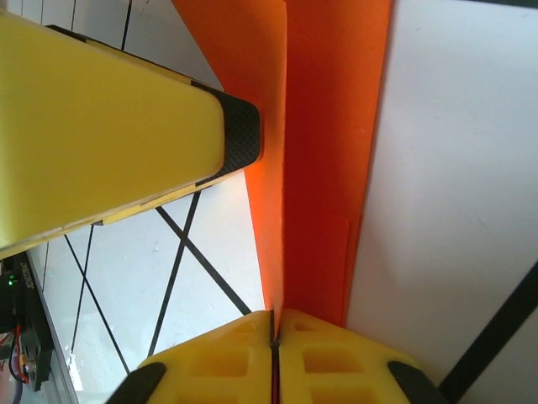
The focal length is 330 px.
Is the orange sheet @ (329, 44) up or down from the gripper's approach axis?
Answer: Up
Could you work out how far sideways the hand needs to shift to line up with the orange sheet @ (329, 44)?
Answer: Right: 0.5 inches
